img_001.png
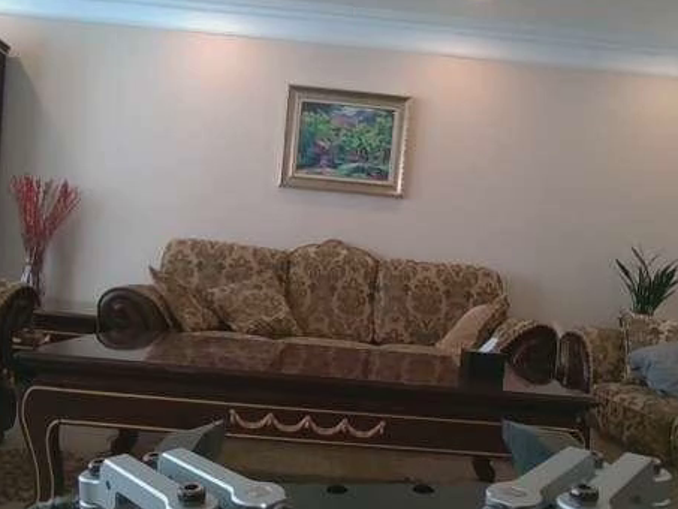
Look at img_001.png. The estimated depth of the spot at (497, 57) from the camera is 3.9 meters.
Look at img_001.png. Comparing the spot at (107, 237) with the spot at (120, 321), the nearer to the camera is the spot at (120, 321).
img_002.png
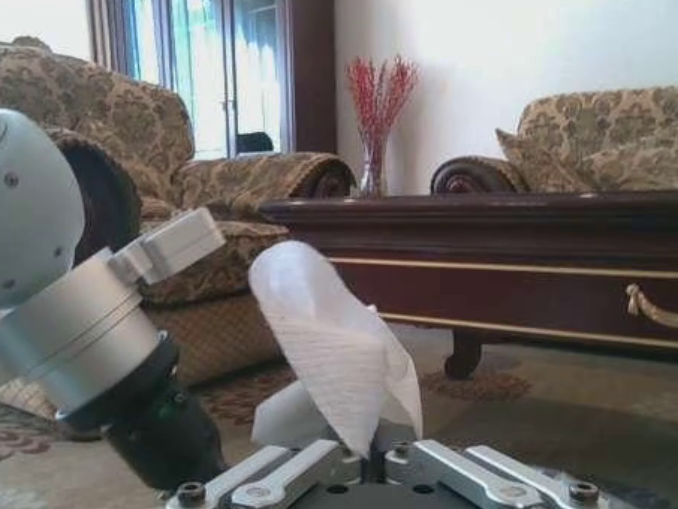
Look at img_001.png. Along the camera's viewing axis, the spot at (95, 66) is 3.8 meters out.
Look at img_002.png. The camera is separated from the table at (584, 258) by 0.8 meters.
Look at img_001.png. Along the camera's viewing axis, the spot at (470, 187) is 3.8 meters out.
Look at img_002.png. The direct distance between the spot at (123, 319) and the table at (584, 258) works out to 0.7 meters.
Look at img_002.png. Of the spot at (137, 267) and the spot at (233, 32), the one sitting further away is the spot at (233, 32).
